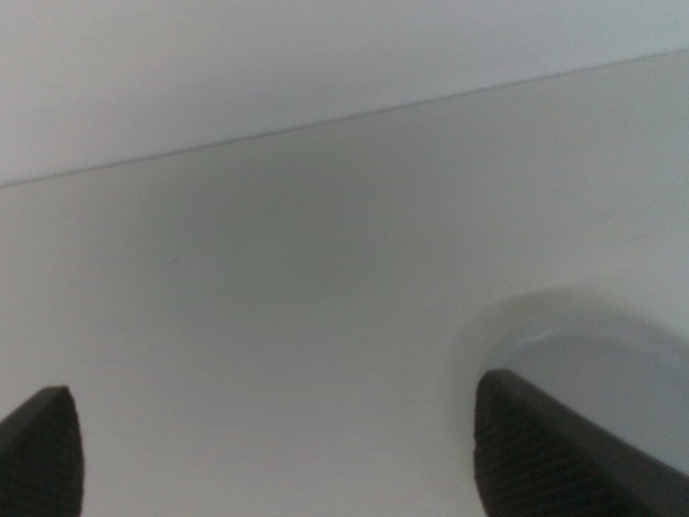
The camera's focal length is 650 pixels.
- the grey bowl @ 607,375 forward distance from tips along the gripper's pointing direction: 31.9 centimetres
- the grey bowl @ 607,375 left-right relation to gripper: right
